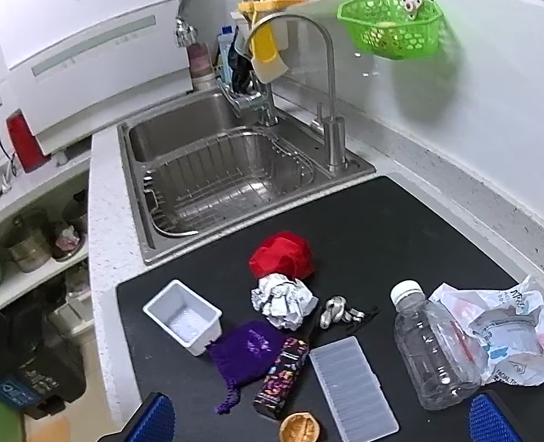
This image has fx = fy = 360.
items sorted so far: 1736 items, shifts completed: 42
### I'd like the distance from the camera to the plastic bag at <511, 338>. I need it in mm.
It's roughly 267 mm from the lens.

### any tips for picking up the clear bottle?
grip it gently around the body so the thin plastic doesn't crumple, and keep it upright in case the cap is loose.

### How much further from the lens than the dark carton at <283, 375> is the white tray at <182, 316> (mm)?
100 mm farther.

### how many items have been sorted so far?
1736 items

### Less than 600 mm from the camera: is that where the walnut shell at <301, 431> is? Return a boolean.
True

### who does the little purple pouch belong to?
i can't tell who owns it just from the photo.

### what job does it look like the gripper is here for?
it looks like it's there to pick up or sort the odds and ends scattered on the counter.

